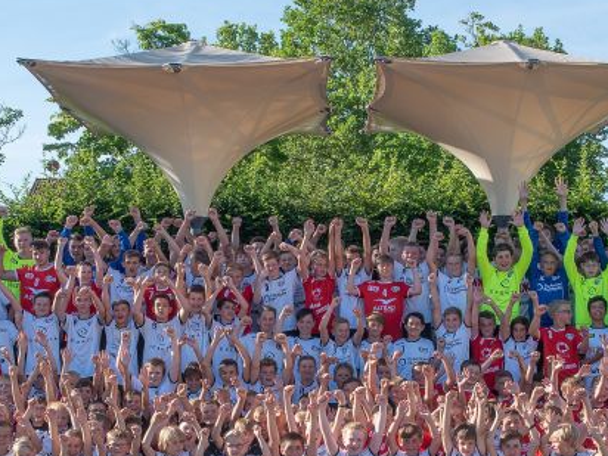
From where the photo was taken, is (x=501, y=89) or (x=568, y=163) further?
(x=568, y=163)

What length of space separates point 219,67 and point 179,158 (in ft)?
6.40

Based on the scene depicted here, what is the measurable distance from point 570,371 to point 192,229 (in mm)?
6091

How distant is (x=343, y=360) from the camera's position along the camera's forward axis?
11.0 meters

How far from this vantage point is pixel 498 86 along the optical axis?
14.6m

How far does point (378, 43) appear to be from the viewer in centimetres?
4013

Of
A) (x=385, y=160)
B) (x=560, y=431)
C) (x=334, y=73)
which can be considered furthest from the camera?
(x=334, y=73)

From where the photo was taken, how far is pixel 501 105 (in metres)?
14.9

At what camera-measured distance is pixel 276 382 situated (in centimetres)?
1072

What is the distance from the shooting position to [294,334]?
38.4 ft

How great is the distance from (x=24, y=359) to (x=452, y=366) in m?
4.35

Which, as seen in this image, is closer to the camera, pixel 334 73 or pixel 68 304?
pixel 68 304

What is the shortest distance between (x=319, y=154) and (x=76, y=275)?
20702 millimetres

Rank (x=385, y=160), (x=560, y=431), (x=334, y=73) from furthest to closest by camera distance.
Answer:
(x=334, y=73) → (x=385, y=160) → (x=560, y=431)

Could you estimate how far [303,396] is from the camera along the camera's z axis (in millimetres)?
10673

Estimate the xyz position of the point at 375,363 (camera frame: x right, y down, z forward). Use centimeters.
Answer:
(65, 124, 992)

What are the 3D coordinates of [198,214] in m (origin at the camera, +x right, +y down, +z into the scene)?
(-1.44, -0.17, 14.99)

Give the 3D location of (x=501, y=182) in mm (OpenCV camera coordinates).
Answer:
(2824, -647, 15799)

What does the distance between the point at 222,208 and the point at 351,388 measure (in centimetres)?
767

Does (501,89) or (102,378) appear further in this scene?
(501,89)

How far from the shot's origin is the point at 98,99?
14.8m

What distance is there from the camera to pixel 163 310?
11.1 m

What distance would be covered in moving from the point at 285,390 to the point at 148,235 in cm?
717
